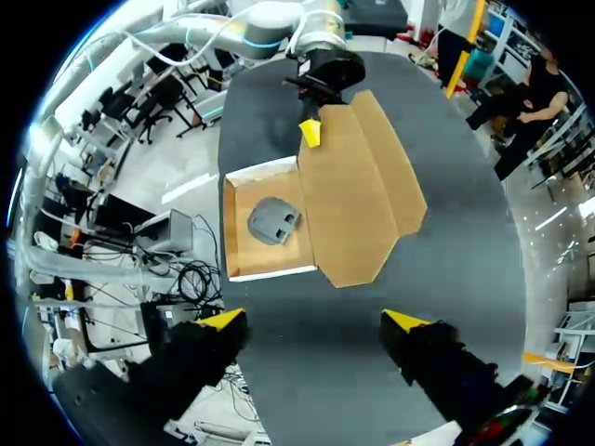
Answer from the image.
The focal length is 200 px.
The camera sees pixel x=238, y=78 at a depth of 489 millimetres.
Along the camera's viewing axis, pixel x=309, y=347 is 295 millimetres out.
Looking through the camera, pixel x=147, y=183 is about 1452 millimetres away.
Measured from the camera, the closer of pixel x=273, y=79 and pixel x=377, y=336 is pixel x=377, y=336.
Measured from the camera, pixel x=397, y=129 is 368 millimetres away.
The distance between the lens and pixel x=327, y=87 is 240 millimetres.
